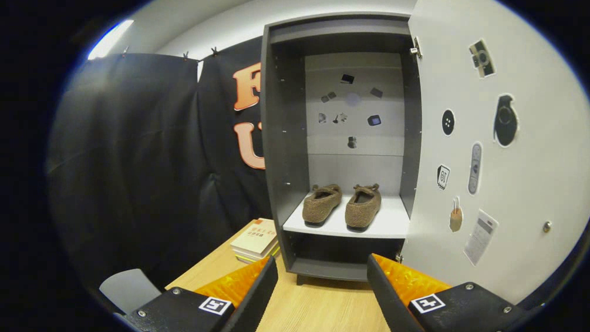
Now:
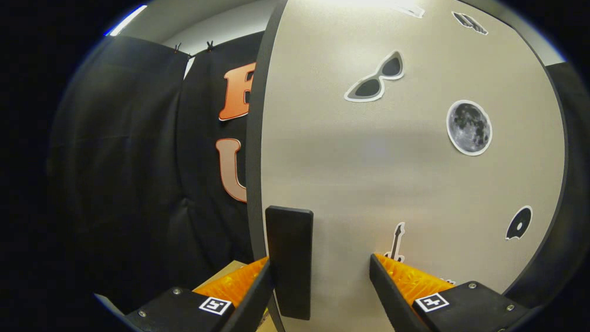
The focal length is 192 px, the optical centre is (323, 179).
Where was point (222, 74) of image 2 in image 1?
[231, 74]
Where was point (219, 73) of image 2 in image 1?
[228, 74]
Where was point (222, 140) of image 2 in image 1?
[239, 124]
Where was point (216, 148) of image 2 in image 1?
[234, 131]
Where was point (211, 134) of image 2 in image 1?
[229, 121]
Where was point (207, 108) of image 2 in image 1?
[223, 101]
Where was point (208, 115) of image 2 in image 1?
[225, 107]
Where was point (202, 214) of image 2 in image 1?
[227, 186]
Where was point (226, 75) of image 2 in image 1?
[235, 75]
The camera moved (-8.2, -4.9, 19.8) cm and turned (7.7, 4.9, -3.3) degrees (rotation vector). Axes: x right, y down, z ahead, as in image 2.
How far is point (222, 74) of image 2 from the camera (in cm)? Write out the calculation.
Match in image 1: (231, 74)
Lens distortion: too large to triangulate
Depth by eye ≈ 71.0 cm
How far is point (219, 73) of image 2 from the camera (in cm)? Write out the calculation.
Match in image 1: (228, 74)
Lens distortion: too large to triangulate
Depth by eye ≈ 71.4 cm
